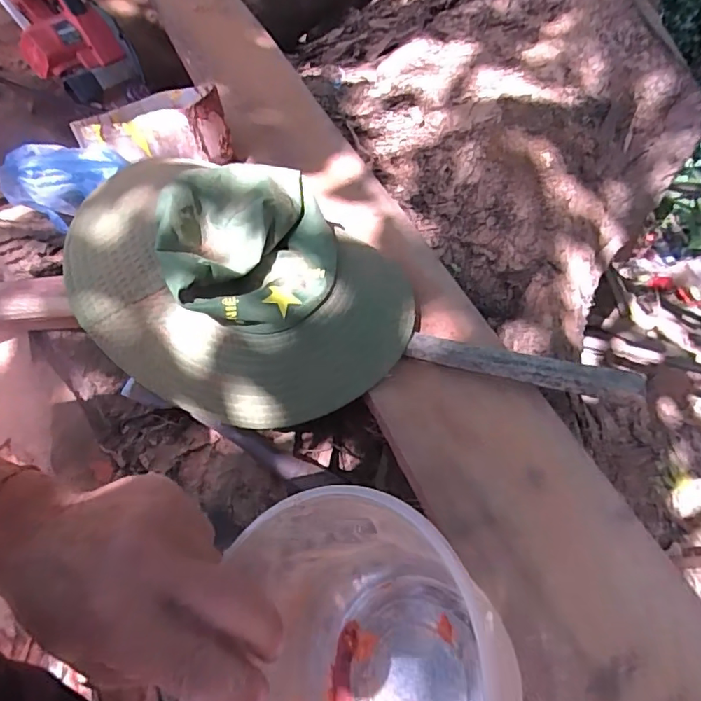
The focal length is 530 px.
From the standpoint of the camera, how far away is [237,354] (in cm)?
48.2

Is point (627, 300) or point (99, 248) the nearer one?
point (99, 248)

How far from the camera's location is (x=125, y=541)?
0.758ft

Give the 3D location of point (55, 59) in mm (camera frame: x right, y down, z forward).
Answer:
(-505, -498, 837)

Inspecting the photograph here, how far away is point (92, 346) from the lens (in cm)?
53.4

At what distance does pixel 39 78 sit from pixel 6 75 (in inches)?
2.46

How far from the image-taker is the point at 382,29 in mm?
1128

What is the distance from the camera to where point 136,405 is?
0.515 meters

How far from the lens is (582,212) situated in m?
0.777

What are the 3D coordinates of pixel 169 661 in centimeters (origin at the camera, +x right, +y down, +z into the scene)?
(-7.3, 12.4, 21.9)

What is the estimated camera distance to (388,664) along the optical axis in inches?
10.93

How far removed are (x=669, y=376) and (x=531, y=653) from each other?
1.617m

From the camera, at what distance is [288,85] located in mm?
873

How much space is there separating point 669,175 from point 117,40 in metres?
0.971

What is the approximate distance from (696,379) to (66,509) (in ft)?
6.401

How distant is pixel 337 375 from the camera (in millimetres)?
509

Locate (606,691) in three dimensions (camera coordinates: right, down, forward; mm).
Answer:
(185, 246, 421)

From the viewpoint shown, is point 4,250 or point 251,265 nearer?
point 251,265

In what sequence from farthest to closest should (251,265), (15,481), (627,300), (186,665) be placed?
(627,300)
(251,265)
(15,481)
(186,665)

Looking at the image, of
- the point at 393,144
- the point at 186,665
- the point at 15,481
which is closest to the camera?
the point at 186,665

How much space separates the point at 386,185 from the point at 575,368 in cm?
36.9

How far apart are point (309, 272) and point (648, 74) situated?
71.2cm
